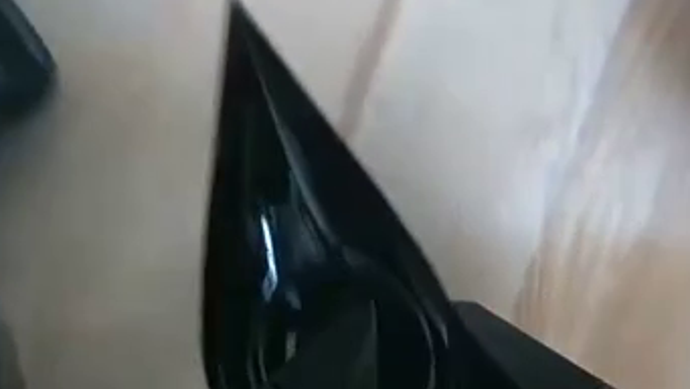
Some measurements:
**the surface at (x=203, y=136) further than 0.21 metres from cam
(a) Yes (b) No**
b

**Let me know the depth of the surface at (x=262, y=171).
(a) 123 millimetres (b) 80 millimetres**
a

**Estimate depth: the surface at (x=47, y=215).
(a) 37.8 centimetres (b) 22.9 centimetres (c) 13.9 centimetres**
c

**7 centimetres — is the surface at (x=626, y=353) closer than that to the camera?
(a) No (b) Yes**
a

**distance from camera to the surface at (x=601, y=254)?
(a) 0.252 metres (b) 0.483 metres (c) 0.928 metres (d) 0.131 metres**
d

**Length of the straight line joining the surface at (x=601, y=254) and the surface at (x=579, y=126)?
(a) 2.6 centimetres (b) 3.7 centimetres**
a

